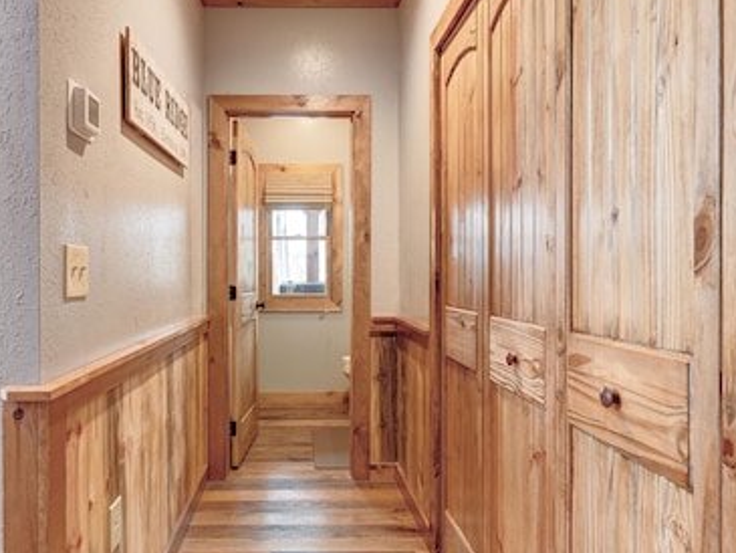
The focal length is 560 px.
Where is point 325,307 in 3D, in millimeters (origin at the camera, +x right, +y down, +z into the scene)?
(-390, 272, 4898)

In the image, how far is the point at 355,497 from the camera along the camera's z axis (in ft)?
9.46

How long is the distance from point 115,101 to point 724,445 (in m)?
1.56

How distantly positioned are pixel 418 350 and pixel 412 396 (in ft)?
0.93

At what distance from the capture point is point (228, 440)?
3.10m

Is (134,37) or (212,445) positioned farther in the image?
(212,445)

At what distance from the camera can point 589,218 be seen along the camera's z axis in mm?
1175

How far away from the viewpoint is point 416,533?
253cm

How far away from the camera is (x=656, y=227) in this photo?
97cm

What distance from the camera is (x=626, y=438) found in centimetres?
104

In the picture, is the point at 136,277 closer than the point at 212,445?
Yes

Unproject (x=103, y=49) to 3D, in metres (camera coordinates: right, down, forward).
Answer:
(-0.71, -0.61, 1.44)

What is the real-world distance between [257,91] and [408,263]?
1.25 m

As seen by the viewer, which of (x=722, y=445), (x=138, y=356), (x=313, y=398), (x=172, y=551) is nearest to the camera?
(x=722, y=445)

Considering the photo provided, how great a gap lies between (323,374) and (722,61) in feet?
14.0

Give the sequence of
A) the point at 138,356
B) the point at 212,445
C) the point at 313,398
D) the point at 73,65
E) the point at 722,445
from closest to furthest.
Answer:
the point at 722,445, the point at 73,65, the point at 138,356, the point at 212,445, the point at 313,398

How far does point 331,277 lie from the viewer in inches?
193

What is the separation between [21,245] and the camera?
1078 millimetres

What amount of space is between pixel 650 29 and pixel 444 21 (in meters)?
1.25

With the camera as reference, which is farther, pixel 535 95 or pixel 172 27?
pixel 172 27

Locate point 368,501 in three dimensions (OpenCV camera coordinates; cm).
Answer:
(-1, 113, 284)

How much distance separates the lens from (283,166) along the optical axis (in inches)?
189

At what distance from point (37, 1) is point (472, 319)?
4.81 ft
